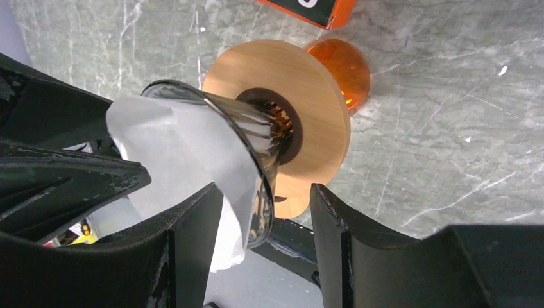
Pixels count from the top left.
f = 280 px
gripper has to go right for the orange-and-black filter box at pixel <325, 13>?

yep

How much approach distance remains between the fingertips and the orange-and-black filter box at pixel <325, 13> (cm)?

Around 15.7 cm to go.

